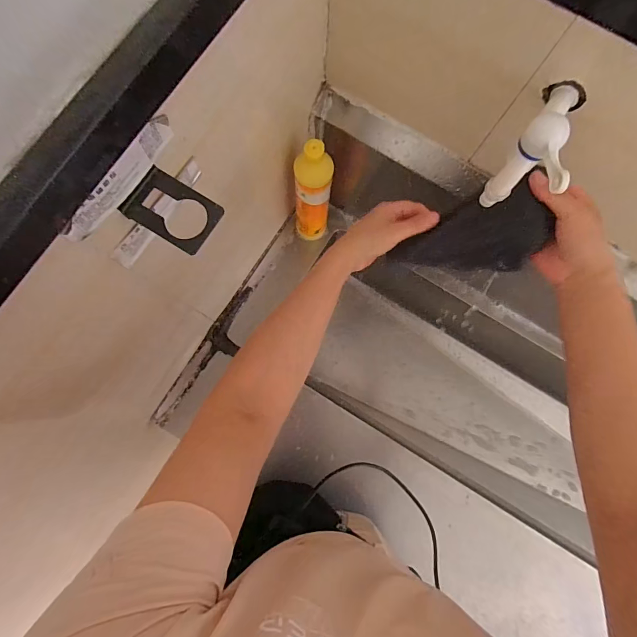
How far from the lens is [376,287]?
3.083ft

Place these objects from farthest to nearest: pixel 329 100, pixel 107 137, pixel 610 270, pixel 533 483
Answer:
pixel 533 483 → pixel 329 100 → pixel 610 270 → pixel 107 137

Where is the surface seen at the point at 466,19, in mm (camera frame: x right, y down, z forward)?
(137, -279, 341)

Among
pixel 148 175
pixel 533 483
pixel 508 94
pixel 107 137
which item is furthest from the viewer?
pixel 533 483

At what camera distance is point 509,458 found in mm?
885

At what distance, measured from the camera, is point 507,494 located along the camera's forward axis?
0.838 metres

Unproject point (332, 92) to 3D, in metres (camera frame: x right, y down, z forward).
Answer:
(0.019, -0.316, 0.512)

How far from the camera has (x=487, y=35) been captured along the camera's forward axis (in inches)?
13.50

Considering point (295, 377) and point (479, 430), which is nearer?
point (295, 377)

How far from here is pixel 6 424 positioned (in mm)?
320

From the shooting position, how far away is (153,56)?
230 millimetres

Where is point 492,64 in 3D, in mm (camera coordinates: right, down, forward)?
(173, -251, 363)

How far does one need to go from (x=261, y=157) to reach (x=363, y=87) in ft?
0.561

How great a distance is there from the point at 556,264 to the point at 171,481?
0.397 meters

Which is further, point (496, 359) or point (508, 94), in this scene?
point (496, 359)

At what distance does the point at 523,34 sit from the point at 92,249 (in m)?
0.411

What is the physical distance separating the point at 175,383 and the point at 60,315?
0.376m

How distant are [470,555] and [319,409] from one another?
0.363 m

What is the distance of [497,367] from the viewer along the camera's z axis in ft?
2.943

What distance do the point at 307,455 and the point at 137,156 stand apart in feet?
1.753

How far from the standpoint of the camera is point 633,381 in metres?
0.323

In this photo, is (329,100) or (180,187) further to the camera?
(329,100)

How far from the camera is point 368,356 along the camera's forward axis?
906 millimetres
